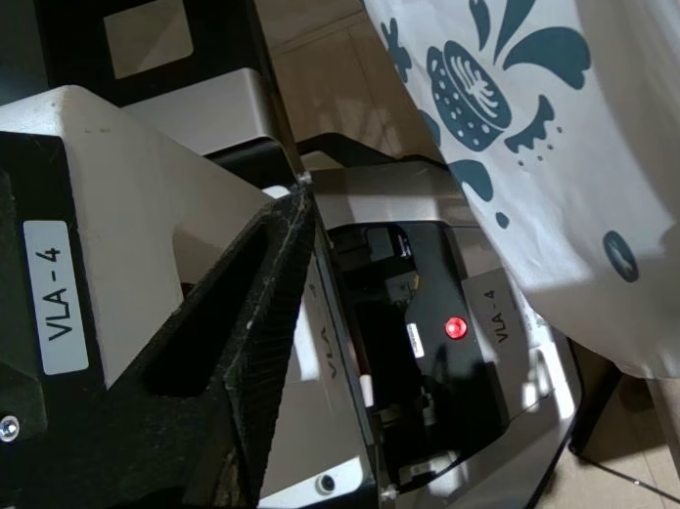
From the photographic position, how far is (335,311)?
42.2 cm

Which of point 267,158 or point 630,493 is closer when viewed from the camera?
point 267,158

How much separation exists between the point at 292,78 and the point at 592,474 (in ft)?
2.752

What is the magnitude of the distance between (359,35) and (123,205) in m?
1.006

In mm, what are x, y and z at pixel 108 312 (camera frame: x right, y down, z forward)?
(-62, 15, 185)

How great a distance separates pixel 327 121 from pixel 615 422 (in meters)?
0.691

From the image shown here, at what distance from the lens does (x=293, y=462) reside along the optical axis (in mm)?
286

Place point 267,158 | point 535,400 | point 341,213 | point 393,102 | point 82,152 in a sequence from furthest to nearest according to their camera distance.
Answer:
1. point 393,102
2. point 341,213
3. point 535,400
4. point 267,158
5. point 82,152

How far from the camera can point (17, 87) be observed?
3.580 ft

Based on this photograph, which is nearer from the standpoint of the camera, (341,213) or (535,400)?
(535,400)

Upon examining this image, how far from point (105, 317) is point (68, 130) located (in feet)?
0.182

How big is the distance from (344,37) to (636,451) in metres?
0.843

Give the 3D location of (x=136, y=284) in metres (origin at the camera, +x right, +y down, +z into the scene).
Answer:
(-0.060, 0.009, 0.203)

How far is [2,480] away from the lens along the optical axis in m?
0.157

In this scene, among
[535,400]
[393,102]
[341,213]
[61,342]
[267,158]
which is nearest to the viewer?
[61,342]

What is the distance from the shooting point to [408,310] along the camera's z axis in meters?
0.777

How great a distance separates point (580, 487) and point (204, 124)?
2.520 feet

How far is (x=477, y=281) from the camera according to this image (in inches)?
29.28

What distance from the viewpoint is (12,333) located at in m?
0.168

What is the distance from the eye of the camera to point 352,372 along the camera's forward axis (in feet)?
1.372

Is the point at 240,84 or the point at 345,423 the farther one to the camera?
the point at 240,84

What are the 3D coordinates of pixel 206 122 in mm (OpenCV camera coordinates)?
(-86, -88, 435)

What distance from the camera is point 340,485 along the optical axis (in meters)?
0.383
